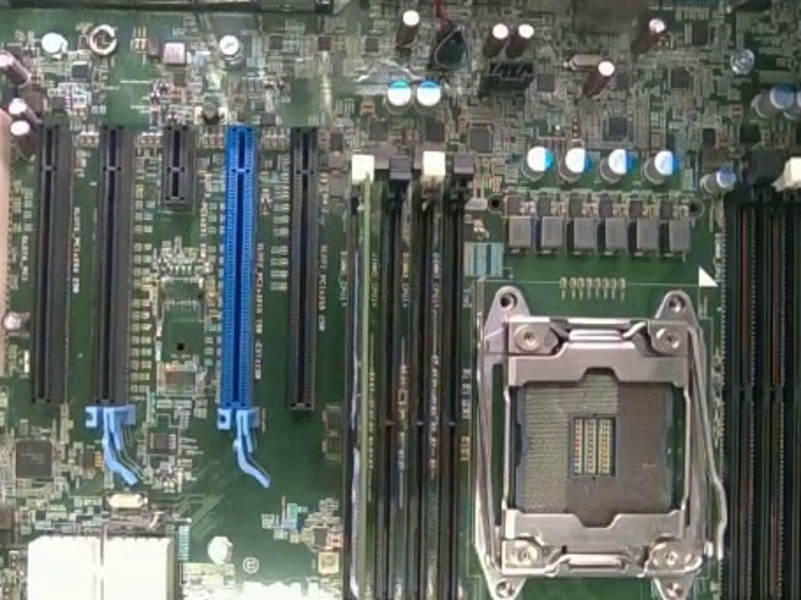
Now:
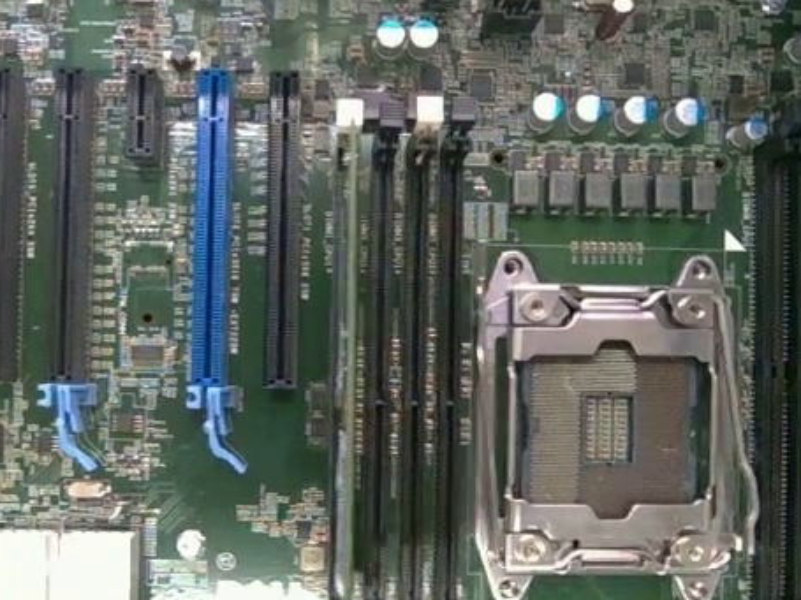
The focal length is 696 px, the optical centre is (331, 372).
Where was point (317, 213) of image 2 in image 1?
[333, 253]
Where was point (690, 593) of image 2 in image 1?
[668, 594]
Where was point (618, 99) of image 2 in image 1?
[603, 150]
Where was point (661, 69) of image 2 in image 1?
[641, 122]
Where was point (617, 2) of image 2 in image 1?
[601, 66]
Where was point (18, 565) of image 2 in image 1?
[67, 568]
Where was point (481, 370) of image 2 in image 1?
[480, 394]
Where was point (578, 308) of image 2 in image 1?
[566, 339]
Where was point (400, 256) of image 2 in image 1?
[407, 291]
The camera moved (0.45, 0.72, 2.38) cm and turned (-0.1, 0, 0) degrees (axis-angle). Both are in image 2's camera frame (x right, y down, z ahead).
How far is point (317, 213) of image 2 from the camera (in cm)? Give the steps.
Same point in image 1: (333, 253)
Lens distortion: small
Without the rotation = (333, 253) rotated by (0.1, 0, 0) degrees = (333, 252)
Shift in y = 252 - 213 = 39 px
Pixels from centre = 252 - 372 = -120 px
Depth = (focal length × move down - pixels from centre × move ahead) / shift = (696 × 0.72 - (-120) × 2.38) / 39 = (501.12 - (-285.6)) / 39 = 786.72 / 39 = 20.2 cm
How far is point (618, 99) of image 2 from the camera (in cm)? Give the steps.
Same point in image 1: (603, 150)
Lens distortion: small
Without the rotation = (603, 150) rotated by (0.1, 0, 0) degrees = (603, 149)
Shift in y = 149 - 99 = 50 px
Pixels from centre = 149 - 372 = -223 px
Depth = (focal length × move down - pixels from centre × move ahead) / shift = (696 × 0.72 - (-223) × 2.38) / 50 = (501.12 - (-530.74)) / 50 = 1031.86 / 50 = 20.6 cm
